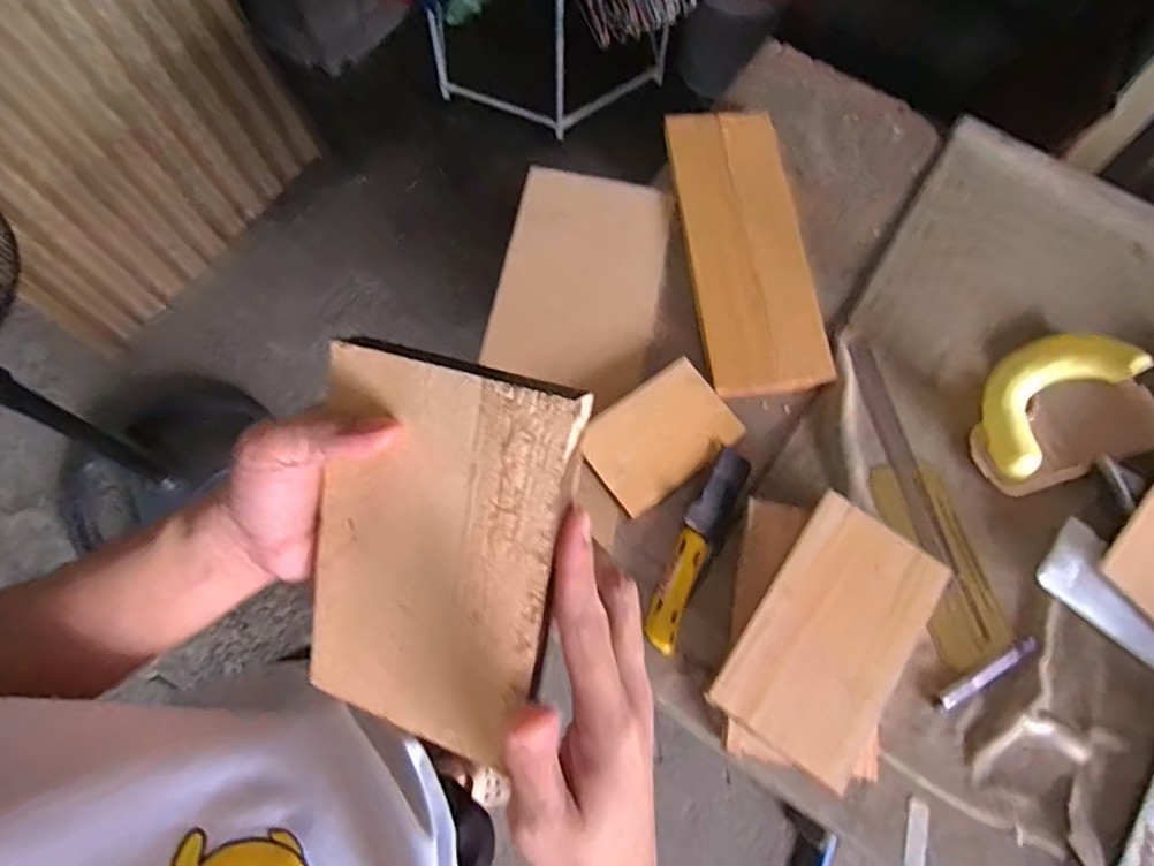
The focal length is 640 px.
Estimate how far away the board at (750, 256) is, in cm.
80.9
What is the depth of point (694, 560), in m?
0.68
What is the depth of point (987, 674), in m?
0.66
